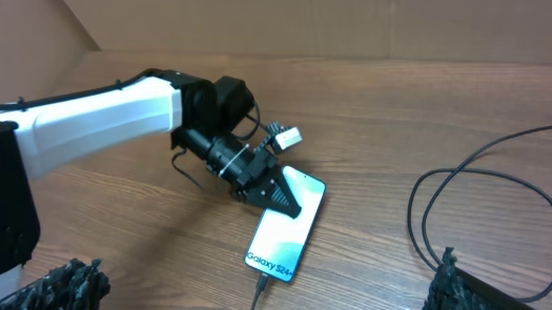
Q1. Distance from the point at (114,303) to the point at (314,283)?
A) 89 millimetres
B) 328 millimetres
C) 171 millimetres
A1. B) 328 millimetres

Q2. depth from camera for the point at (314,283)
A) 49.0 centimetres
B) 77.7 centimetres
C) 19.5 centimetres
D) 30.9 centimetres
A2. A) 49.0 centimetres

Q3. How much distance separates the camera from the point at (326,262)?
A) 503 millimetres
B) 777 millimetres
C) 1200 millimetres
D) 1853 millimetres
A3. A) 503 millimetres

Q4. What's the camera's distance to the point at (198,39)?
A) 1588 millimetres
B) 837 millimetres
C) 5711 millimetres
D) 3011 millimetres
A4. B) 837 millimetres

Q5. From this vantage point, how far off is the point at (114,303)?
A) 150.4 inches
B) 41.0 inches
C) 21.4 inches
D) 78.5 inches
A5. C) 21.4 inches

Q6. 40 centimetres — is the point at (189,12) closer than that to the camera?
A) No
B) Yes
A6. A) No

